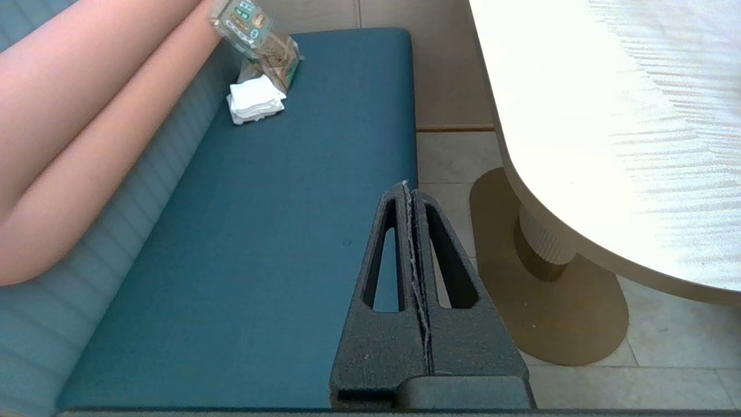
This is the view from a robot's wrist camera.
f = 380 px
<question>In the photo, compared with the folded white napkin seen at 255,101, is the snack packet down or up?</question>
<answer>up</answer>
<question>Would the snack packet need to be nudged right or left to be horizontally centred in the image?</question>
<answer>right</answer>
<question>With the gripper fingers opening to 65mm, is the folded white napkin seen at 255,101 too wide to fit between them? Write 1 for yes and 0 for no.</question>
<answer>1</answer>
